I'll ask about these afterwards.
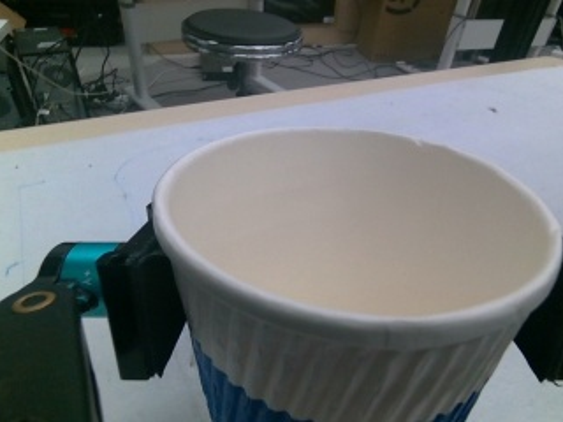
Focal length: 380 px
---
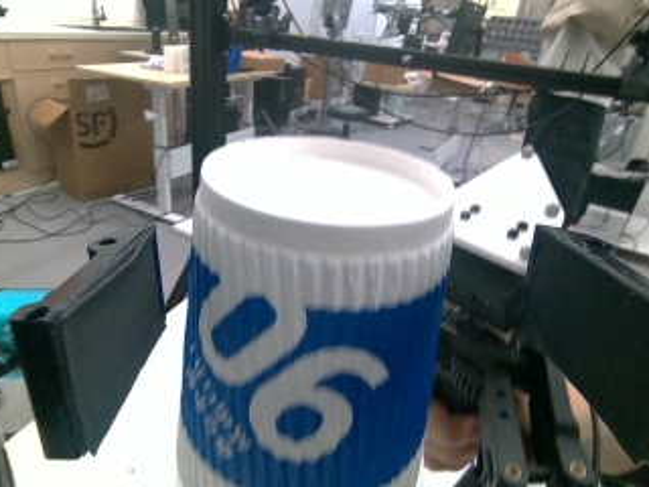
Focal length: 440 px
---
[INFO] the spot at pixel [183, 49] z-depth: 217 cm
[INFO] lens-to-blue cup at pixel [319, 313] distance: 8 cm
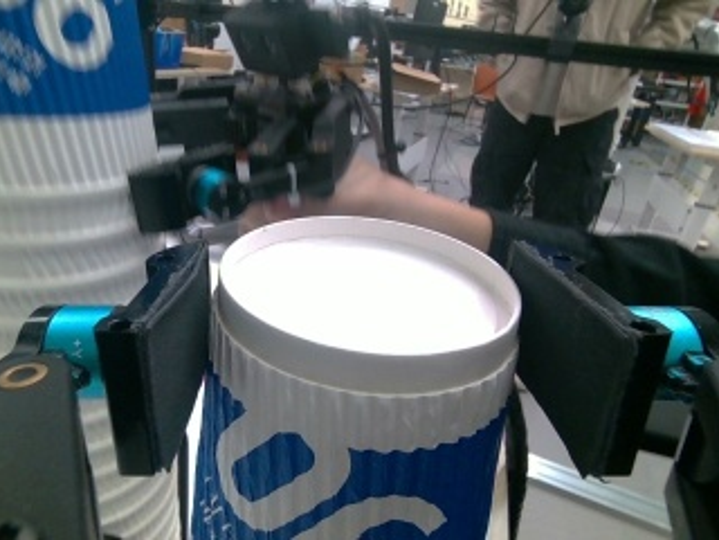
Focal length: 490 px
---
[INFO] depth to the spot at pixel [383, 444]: 8 cm
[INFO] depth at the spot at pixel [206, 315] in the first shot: 7 cm
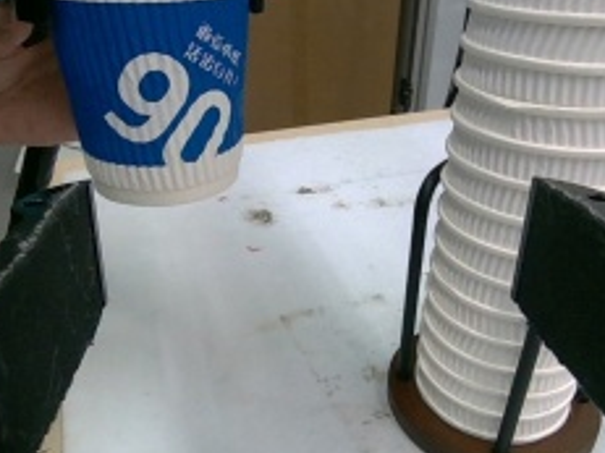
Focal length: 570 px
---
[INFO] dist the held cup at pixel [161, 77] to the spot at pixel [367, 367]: 22 cm
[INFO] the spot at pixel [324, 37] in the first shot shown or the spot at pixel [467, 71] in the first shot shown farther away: the spot at pixel [324, 37] in the first shot shown
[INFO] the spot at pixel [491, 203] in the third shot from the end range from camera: 19 cm
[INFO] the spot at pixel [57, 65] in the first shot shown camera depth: 135 cm
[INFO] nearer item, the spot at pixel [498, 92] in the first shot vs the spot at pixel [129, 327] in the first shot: the spot at pixel [129, 327] in the first shot
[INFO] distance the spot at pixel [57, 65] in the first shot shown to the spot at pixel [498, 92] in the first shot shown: 143 cm
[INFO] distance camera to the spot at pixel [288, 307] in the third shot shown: 8 cm
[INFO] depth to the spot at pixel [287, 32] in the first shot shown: 99 cm
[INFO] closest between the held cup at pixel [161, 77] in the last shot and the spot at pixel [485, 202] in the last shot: the held cup at pixel [161, 77] in the last shot
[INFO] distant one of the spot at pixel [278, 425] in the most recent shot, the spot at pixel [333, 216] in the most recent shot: the spot at pixel [333, 216] in the most recent shot
